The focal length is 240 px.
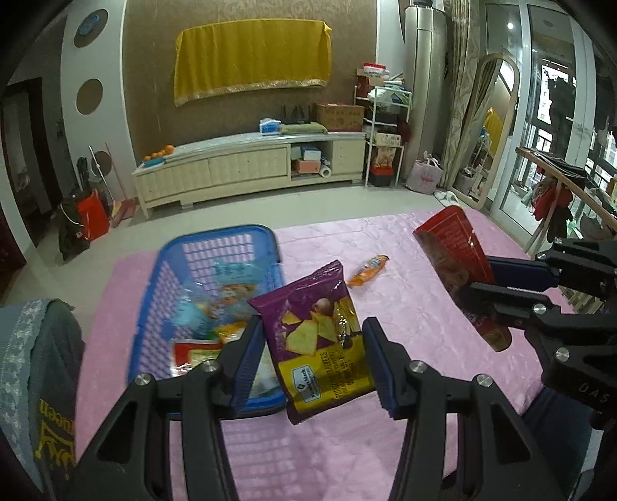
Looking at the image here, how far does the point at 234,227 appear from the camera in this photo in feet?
1.10

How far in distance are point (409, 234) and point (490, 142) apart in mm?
2646

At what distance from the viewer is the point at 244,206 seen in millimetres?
1515

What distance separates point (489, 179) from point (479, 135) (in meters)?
0.85

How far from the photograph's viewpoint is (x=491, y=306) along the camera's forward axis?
9.4 cm

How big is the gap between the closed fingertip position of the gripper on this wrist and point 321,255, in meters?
0.36

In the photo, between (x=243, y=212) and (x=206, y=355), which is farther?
(x=243, y=212)

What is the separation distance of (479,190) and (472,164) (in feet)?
1.40

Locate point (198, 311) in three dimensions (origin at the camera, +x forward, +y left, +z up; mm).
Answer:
(301, 162, -75)

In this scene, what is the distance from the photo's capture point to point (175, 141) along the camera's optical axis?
1460 mm

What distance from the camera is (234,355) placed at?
0.277 feet

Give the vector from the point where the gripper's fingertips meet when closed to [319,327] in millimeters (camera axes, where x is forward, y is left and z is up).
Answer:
(-16, -4, 1)

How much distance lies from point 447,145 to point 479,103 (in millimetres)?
587

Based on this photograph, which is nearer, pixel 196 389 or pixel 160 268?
pixel 196 389

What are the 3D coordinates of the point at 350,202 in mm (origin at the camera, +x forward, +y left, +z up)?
(1577, -262, 389)

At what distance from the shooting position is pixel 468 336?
0.33 metres

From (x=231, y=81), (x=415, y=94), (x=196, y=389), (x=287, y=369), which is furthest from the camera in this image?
(x=415, y=94)

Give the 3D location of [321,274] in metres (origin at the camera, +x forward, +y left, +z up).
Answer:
(0.124, -0.005, -0.008)

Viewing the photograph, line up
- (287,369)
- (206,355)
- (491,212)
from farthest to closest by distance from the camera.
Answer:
(491,212) → (206,355) → (287,369)

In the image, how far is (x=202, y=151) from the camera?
129.1cm

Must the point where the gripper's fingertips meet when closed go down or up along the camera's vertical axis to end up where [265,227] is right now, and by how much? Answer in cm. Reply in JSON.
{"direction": "up", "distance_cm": 8.0}

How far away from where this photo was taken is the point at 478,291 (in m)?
0.10

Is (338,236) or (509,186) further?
(509,186)

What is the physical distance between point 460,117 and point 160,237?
246.5 centimetres

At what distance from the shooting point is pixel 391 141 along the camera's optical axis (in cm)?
156.8

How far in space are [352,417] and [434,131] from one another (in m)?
2.10

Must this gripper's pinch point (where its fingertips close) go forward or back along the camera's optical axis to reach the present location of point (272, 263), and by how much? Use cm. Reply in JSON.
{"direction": "forward", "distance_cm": 16.1}
